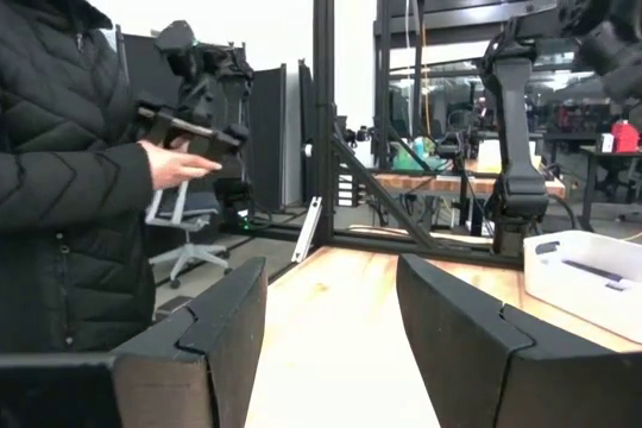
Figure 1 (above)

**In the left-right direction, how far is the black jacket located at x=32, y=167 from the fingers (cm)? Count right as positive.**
-31.0

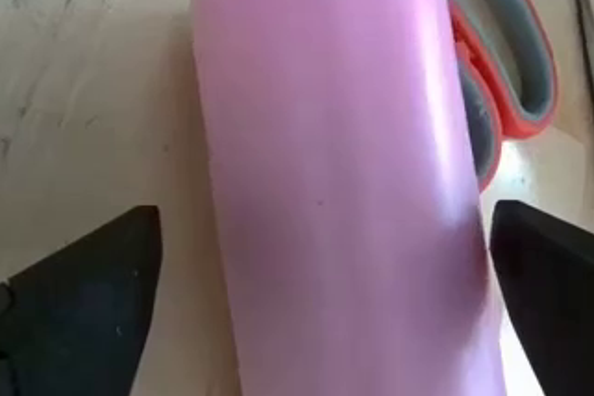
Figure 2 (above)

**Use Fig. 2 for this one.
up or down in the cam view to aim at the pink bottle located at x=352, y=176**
up

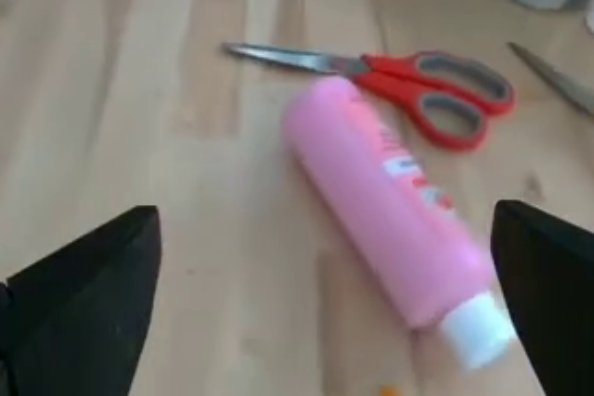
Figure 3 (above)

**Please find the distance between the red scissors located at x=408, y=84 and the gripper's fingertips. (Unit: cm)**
29.2

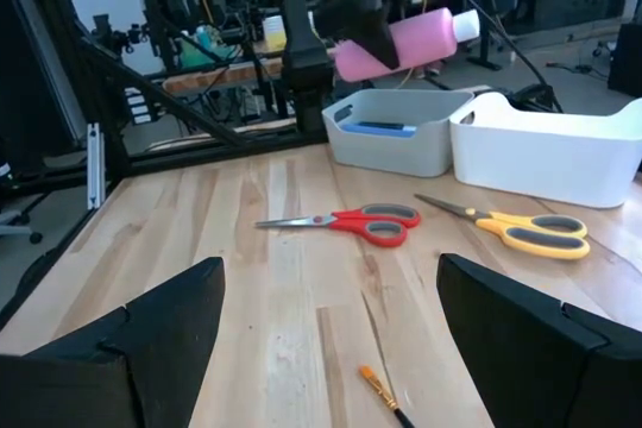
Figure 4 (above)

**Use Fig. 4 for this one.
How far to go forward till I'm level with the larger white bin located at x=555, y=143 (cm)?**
30.0

